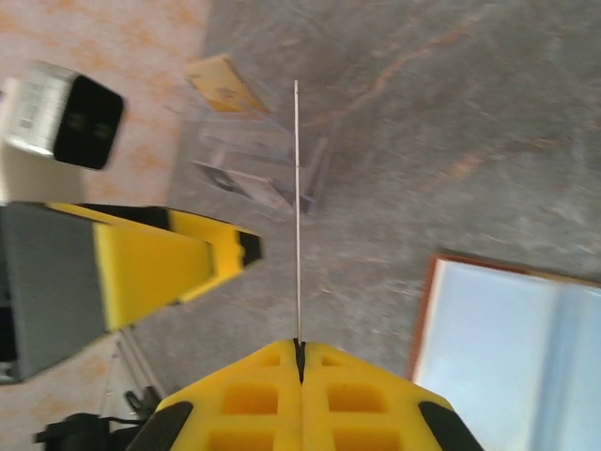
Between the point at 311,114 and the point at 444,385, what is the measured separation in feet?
0.880

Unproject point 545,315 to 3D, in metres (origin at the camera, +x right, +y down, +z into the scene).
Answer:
(0.120, 0.046, 0.181)

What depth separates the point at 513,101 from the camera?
21.9cm

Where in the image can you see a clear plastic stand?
(257, 160)

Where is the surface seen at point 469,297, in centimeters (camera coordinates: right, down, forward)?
(9.5, 4.3, 21.0)

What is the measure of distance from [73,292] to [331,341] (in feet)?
0.715

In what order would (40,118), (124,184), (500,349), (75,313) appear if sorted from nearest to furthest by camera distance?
1. (75,313)
2. (40,118)
3. (500,349)
4. (124,184)

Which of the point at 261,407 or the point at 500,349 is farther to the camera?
the point at 500,349

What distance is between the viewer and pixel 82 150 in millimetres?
179

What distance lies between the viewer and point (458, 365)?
0.208 metres

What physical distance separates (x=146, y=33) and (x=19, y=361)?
0.689 m

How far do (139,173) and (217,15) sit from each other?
12.44 inches

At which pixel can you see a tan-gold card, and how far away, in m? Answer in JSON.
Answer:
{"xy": [223, 85], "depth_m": 0.298}

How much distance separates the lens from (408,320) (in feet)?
0.817

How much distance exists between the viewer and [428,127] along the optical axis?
26.2 cm

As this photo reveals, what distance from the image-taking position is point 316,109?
1.195 ft

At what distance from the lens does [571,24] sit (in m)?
0.202

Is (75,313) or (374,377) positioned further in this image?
(75,313)

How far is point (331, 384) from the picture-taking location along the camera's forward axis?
2.74 inches
